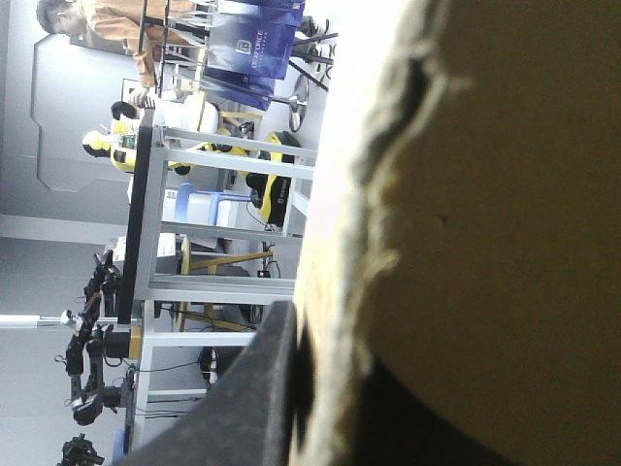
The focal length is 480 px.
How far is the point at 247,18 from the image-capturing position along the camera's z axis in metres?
2.202

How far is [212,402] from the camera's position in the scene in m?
0.074

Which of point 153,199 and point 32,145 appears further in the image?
point 32,145

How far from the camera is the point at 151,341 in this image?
6.218ft

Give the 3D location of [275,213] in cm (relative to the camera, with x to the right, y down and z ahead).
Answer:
(-22.2, 2.6, 333.4)

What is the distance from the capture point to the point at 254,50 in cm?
230.1

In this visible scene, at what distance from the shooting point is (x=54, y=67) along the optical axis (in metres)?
4.526

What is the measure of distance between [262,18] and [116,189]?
3267mm

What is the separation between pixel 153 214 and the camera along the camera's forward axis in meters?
1.860

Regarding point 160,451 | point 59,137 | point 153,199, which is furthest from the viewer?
point 59,137

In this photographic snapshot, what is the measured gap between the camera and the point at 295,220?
9.957ft

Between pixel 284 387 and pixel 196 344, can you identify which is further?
pixel 196 344

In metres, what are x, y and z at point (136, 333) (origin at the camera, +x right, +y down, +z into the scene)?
(-0.679, 0.495, 1.922)

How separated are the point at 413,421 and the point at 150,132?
5.833 ft

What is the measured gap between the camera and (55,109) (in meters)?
4.608

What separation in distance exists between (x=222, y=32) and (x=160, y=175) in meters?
0.811

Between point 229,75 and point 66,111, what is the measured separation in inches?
115.86

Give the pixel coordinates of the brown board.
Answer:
(486,195)
